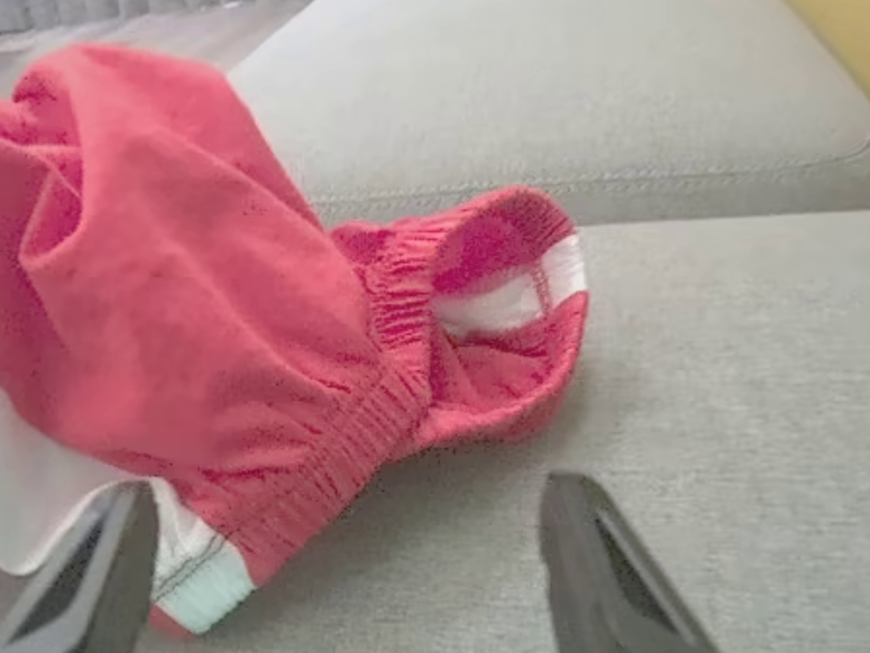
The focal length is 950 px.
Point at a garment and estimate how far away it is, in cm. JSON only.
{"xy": [72, 318], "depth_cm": 19.7}
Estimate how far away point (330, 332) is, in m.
0.216
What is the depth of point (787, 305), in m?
0.307
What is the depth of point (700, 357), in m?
0.286
